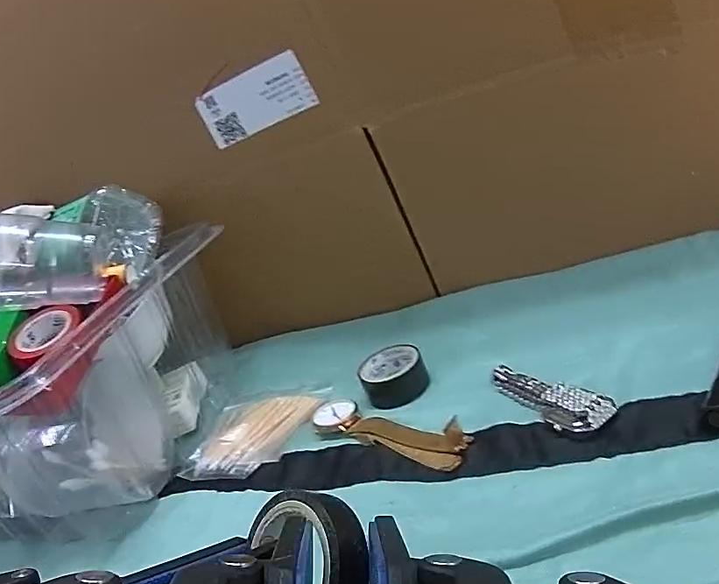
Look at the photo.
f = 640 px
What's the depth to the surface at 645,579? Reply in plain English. The surface at 645,579 has a depth from the camera of 19.9 centimetres.
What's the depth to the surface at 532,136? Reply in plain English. The surface at 532,136 has a depth from the camera of 39.2 centimetres.
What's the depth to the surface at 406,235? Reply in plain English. The surface at 406,235 has a depth from the camera of 44.4 centimetres.
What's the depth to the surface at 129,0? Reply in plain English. The surface at 129,0 has a depth from the camera of 39.6 centimetres.
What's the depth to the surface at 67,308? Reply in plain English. The surface at 67,308 has a depth from the camera of 35.2 centimetres.
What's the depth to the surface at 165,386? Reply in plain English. The surface at 165,386 has a depth from the camera of 39.3 centimetres.
